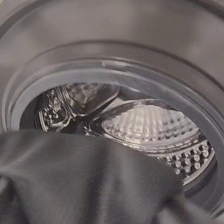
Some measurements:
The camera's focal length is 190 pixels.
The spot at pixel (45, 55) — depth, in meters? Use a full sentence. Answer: In camera coordinates, the spot at pixel (45, 55) has a depth of 0.188 m.
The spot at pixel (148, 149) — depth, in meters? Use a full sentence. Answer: In camera coordinates, the spot at pixel (148, 149) has a depth of 0.602 m.
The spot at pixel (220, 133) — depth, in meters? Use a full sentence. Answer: In camera coordinates, the spot at pixel (220, 133) has a depth of 0.178 m.
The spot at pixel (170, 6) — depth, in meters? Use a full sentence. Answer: In camera coordinates, the spot at pixel (170, 6) has a depth of 0.129 m.
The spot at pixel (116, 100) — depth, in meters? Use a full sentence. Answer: In camera coordinates, the spot at pixel (116, 100) has a depth of 0.551 m.
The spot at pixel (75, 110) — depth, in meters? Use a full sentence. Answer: In camera coordinates, the spot at pixel (75, 110) has a depth of 0.629 m.
